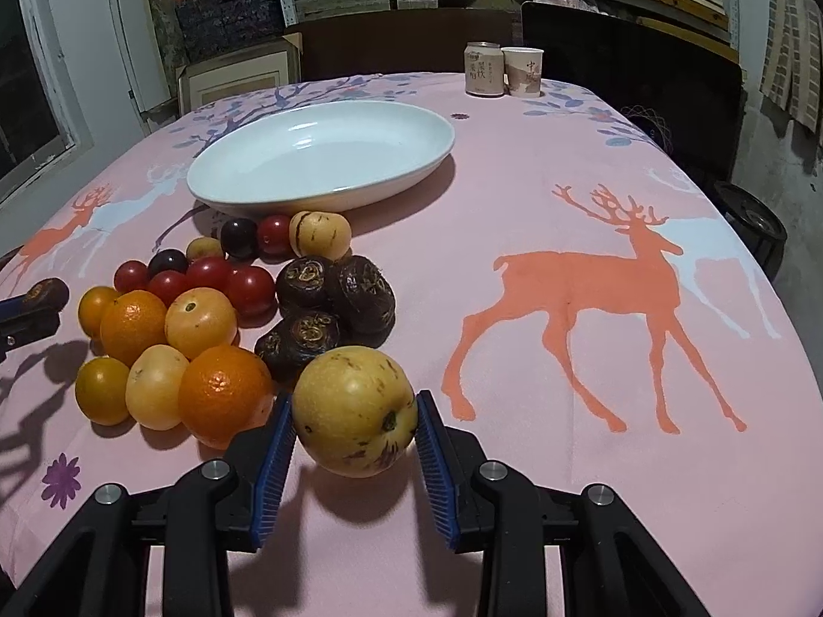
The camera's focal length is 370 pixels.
- Teleop here, how wide is the yellow speckled fruit so I can set the jaws?
[1] 3.9 cm [2] 2.1 cm
- 1
- which one closer to camera, the yellow speckled fruit or the can?
[1] the yellow speckled fruit [2] the can
- 1
- Quick one: depth of the paper cup?
[1] 45.7 cm [2] 22.1 cm [3] 94.6 cm [4] 10.7 cm
- 1
- need distance the can @ (483, 69) to the paper cup @ (522, 71)
[1] 9.6 cm [2] 6.6 cm
- 2
